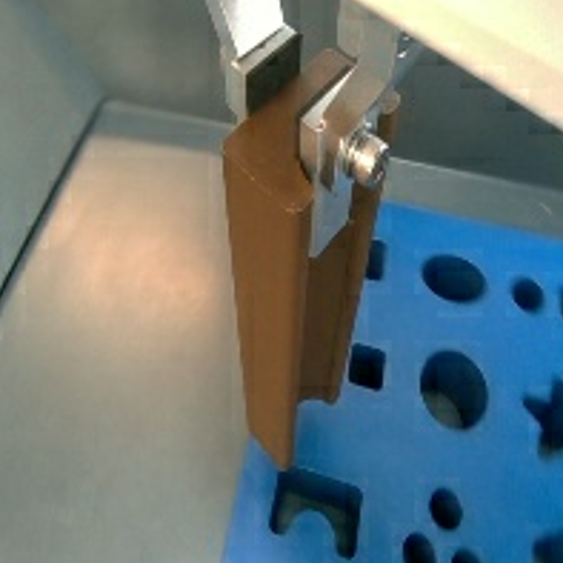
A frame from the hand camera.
- the spot at <235, 195> depth from viewpoint (mm): 129
- the spot at <230, 544> depth value (mm): 255
- z offset the spot at <427, 364> from the spot at <344, 172> (mm): 193
- shallower of the spot at <55, 218> and the spot at <52, 410>: spot at <52, 410>
- the spot at <158, 295> camera depth (mm): 389
- the spot at <55, 218> → the spot at <230, 544> length (mm): 304
- the spot at <344, 172> / the spot at <235, 195> distance (mm): 33
- measured distance the spot at <427, 364> to the spot at <158, 295> (mm): 226
